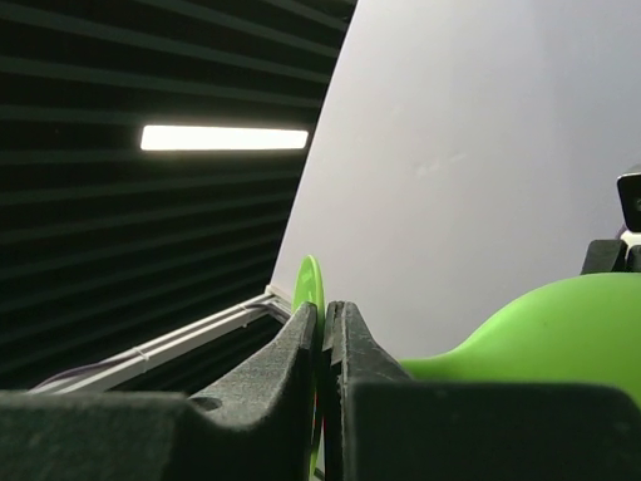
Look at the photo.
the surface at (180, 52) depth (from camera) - 2.32 meters
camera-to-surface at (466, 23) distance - 0.76 meters
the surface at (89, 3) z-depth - 1.96 meters
